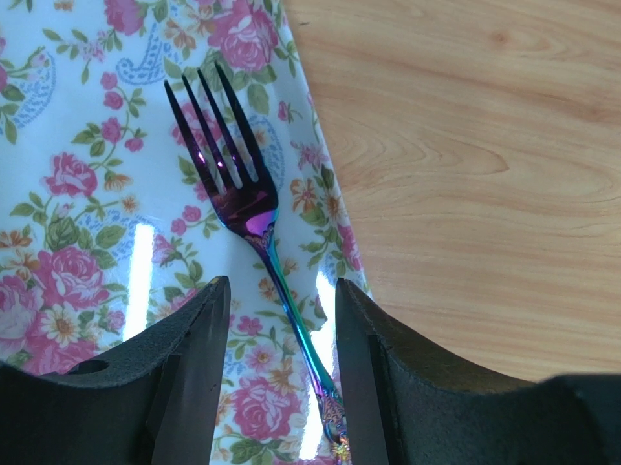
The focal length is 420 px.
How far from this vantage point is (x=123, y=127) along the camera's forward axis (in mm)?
163

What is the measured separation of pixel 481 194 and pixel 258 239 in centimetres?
10.0

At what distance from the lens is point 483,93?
184 mm

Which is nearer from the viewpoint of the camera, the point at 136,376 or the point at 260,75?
the point at 136,376

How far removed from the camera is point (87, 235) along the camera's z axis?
0.543 feet

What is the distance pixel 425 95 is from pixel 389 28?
0.031 metres

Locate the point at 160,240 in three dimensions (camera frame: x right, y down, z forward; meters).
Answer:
(-0.062, 0.003, 0.170)

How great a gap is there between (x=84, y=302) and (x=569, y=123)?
0.730 feet

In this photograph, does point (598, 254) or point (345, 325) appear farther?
point (598, 254)

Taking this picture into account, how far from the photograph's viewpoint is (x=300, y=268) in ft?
0.589

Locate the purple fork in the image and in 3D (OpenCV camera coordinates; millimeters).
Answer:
(239,193), at (-29, -16, 168)

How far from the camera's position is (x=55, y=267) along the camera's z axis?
0.165 m

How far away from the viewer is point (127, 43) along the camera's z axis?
0.159 meters

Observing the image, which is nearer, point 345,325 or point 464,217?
point 345,325

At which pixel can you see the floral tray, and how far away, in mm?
[11, 193], 160 mm

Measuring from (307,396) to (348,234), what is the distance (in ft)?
0.255

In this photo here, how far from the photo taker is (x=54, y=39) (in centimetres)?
15.6

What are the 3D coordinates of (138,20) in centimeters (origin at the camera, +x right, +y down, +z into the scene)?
(-6.7, -8.2, 15.9)

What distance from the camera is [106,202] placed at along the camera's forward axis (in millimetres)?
165

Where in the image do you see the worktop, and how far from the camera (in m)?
[525, 174], 0.191 m
